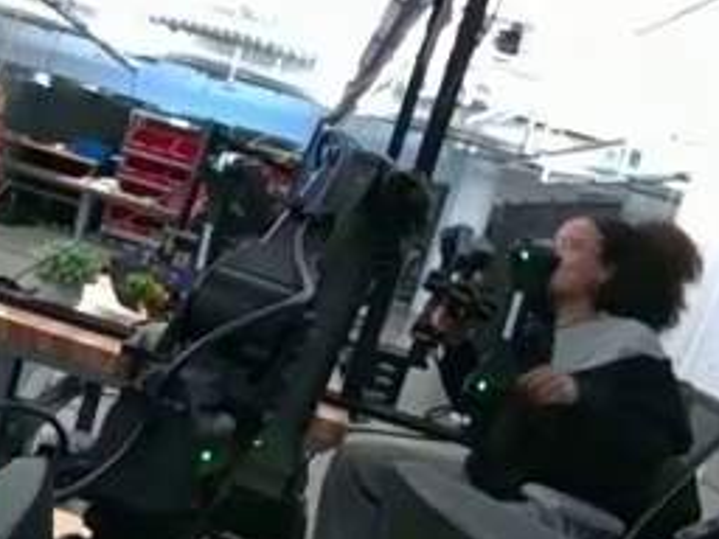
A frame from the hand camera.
* **distance camera to pixel x=35, y=1:** 5.5 metres.
* **pixel x=175, y=99 rearward offset from pixel x=495, y=529:** 5.6 metres.
* **range to pixel x=307, y=282:** 0.6 metres.
* **closer to viewer pixel x=226, y=509 vs pixel x=276, y=57:** Pixel x=226, y=509.
